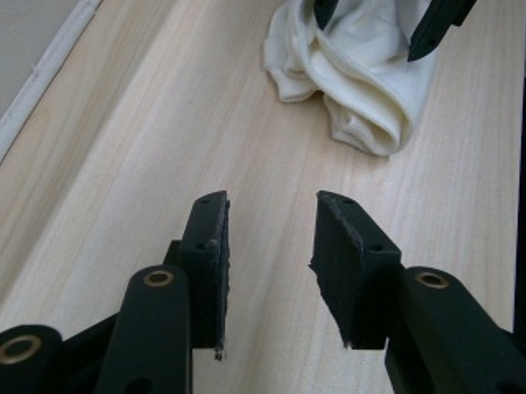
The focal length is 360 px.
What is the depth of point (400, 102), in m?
0.156
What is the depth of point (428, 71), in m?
0.171
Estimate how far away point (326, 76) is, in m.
0.163
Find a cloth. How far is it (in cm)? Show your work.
Position in the image: (352, 74)
Edges: (272, 77), (429, 77)
Size in the image = 429 - 272 = 157 px
Physical size ≈ 7.6 cm
Distance from the camera = focal length * physical size / size in the image = 360 * 7.6 / 157 = 17.4 cm
